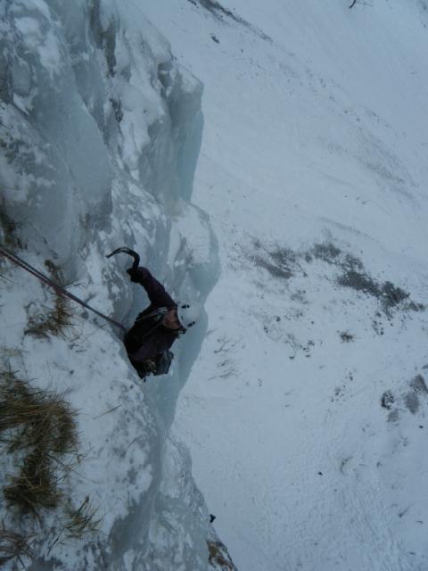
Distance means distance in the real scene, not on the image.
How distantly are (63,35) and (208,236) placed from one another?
4.70m

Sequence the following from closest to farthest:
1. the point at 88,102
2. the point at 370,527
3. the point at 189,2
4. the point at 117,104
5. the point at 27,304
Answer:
the point at 27,304
the point at 88,102
the point at 117,104
the point at 370,527
the point at 189,2

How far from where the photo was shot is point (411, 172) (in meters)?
20.8

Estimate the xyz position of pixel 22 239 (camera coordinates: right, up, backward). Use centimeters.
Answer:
(-168, 40, -346)

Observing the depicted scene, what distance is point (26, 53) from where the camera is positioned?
3.82 m

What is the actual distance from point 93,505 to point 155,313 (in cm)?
212

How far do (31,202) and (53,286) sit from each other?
773 mm

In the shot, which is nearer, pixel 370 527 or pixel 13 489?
pixel 13 489

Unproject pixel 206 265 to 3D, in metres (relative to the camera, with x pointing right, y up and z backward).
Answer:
(-0.16, 0.43, -8.48)

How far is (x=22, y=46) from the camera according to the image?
3.79 meters

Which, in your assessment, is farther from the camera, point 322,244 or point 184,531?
point 322,244

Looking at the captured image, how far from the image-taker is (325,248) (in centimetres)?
1398

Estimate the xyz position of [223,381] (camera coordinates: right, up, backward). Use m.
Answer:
(0.23, -2.32, -9.54)

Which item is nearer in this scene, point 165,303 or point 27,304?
point 27,304

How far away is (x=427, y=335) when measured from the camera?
1426cm

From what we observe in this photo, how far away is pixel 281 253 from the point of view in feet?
42.4

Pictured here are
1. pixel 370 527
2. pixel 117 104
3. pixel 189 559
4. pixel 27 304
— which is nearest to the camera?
pixel 27 304

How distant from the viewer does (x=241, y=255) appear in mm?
11875

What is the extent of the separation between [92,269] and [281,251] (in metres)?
9.44

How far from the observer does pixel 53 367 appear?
3.29 metres

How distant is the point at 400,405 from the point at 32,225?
460 inches

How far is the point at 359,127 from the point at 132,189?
1756cm

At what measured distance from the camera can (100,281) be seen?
4.30 m
